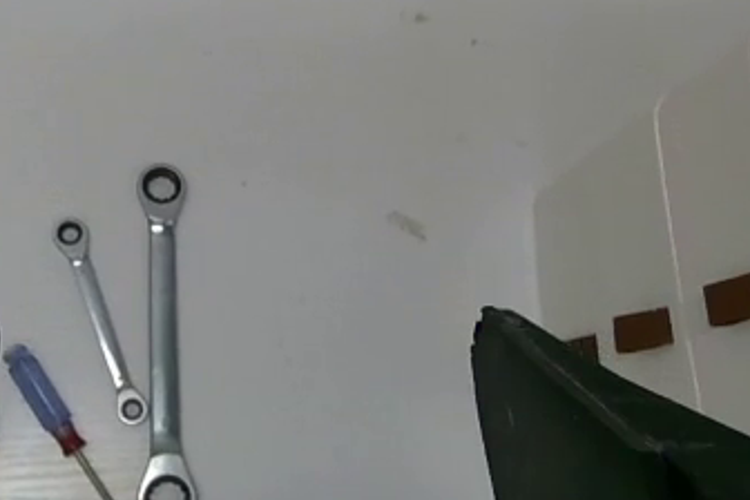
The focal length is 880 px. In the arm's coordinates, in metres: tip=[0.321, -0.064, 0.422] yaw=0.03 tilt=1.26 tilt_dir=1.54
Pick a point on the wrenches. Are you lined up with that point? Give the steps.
Wrenches: pixel (166, 351)
Where the gripper would land if lowered vertically: (127, 495)
Offset right in the picture ≈ 0.018 m
Offset up in the picture ≈ 0.088 m
Picture right, in the arm's axes = (cos(yaw), sin(yaw)) = (cos(0.03), sin(0.03)) = (1.000, 0.030)
Picture up, in the arm's axes = (-sin(yaw), cos(yaw)) = (-0.030, 1.000)
Move = offset right × picture right + offset up × picture up = 0.018 × (1.000, 0.030) + 0.088 × (-0.030, 1.000) = (0.015, 0.089) m
Goal = tip + move = (0.321, -0.064) + (0.015, 0.089) = (0.336, 0.025) m
Distance to move = √(0.015² + 0.089²) = 0.090 m
Lined up (within 0.02 m)? 0.090 ≥ 0.02, so no
